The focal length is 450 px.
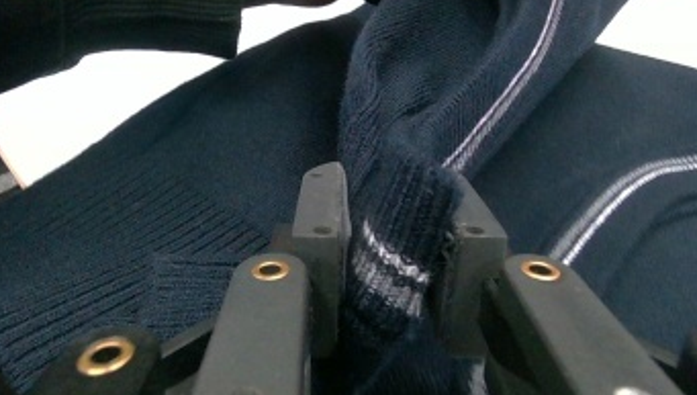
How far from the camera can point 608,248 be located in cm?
17.0

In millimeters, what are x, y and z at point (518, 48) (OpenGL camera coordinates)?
(51, 45, -133)

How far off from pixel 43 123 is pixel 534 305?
293mm

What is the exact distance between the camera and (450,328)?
0.269 feet

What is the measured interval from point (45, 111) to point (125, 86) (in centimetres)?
4.9

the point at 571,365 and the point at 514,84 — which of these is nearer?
the point at 571,365

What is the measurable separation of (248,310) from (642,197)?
18.8 cm

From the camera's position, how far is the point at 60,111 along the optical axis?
270mm

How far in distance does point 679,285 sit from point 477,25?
0.120 meters

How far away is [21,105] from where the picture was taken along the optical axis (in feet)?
0.898

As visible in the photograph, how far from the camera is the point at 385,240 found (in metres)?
0.084

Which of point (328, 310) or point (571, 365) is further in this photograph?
point (328, 310)

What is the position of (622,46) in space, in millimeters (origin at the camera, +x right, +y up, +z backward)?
(200, 111, -322)

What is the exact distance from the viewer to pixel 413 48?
14.1 centimetres

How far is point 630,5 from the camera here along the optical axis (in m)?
0.375

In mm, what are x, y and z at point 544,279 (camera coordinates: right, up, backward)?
(31, -13, -70)

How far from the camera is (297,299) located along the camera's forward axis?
6.5 centimetres

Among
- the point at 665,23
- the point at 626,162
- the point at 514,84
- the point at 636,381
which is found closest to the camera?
the point at 636,381

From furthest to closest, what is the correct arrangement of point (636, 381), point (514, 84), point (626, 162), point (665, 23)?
point (665, 23)
point (626, 162)
point (514, 84)
point (636, 381)

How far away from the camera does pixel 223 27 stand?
14.9 centimetres

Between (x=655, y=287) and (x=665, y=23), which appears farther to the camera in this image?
(x=665, y=23)
